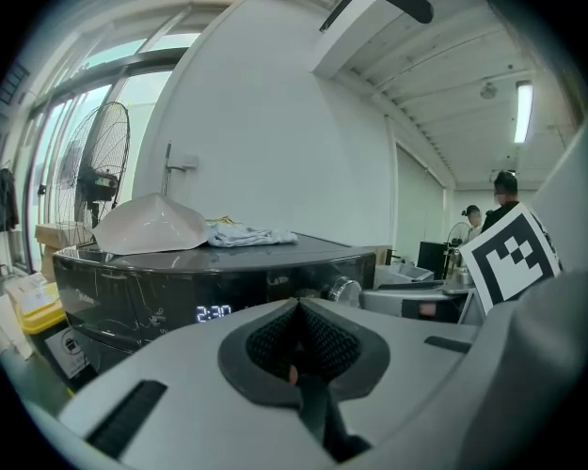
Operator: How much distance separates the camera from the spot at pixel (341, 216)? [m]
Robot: The distance between the lens and the spot at pixel (341, 216) is 1.158 m.
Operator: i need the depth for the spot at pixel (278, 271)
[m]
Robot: From the lens, the spot at pixel (278, 271) is about 0.163 m away.
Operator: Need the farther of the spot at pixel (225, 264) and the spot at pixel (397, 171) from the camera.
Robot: Out of the spot at pixel (225, 264) and the spot at pixel (397, 171), the one further from the camera is the spot at pixel (397, 171).
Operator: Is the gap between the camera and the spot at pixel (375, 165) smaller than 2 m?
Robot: yes
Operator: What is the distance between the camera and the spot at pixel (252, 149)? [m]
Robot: The distance between the lens and the spot at pixel (252, 149) is 0.805 m.
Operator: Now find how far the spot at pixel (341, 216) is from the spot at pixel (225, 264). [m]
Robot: As the crow flies, the spot at pixel (225, 264) to the spot at pixel (341, 216) is 1.131 m.
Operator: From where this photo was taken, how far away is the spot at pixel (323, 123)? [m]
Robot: From where the picture was taken, the spot at pixel (323, 123) is about 0.979 m away.
